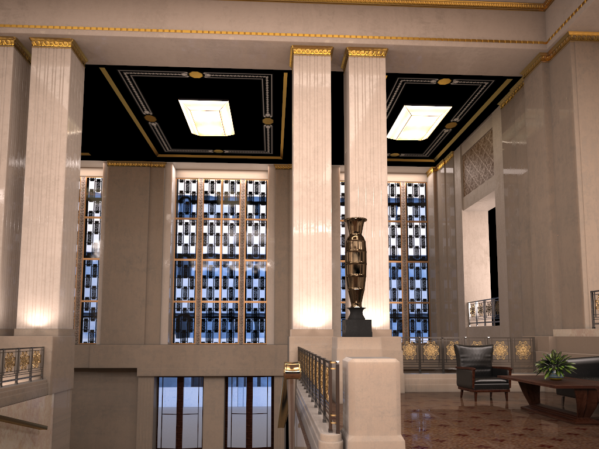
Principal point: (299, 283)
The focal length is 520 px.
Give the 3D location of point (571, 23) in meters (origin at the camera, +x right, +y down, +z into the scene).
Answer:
(4.70, -4.50, 8.90)

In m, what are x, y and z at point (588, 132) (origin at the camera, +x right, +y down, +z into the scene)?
(5.05, -2.64, 9.00)

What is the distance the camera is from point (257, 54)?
390 inches

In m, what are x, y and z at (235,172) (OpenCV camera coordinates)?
(-2.09, -3.62, 16.80)

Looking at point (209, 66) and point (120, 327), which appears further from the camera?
point (120, 327)

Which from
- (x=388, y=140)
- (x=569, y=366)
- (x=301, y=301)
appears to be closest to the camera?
(x=569, y=366)

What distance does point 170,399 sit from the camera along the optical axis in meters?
15.6

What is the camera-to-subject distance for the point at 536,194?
10.0 m

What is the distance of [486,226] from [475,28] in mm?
6053

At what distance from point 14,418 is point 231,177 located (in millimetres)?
11010

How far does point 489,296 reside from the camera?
14.2 m

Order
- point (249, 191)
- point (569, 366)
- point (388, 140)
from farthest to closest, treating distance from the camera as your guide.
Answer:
point (249, 191)
point (388, 140)
point (569, 366)

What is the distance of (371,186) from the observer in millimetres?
9446

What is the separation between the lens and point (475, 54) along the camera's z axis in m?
9.89

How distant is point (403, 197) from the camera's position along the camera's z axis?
17.0m

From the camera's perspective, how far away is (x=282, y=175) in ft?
53.4

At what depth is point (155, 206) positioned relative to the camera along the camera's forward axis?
52.4ft

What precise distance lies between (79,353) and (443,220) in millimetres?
11610

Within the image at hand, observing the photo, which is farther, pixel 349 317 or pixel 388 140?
pixel 388 140

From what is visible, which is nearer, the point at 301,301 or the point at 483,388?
the point at 483,388

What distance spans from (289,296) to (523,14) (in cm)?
944

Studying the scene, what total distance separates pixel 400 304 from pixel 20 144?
1153cm

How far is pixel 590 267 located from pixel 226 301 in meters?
10.6
